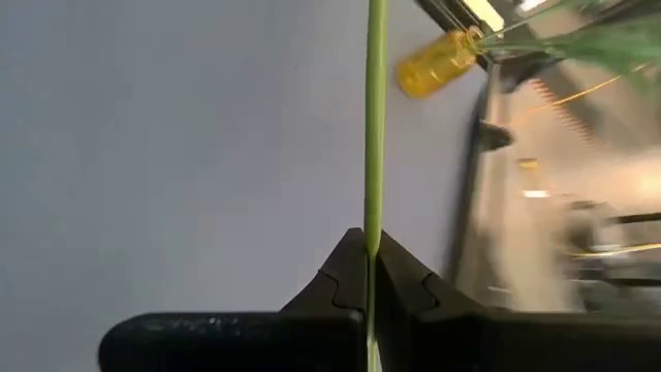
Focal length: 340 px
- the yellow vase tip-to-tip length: 105 mm.
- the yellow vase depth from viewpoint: 423 mm.
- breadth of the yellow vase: 54 mm.
